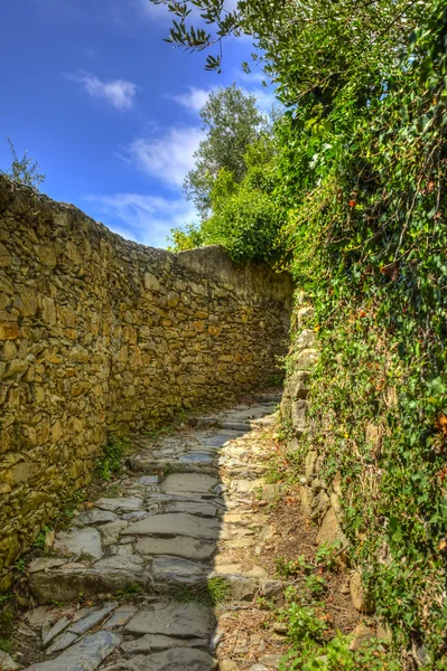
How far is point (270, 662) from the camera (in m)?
2.328
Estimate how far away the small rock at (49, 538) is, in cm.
328.7
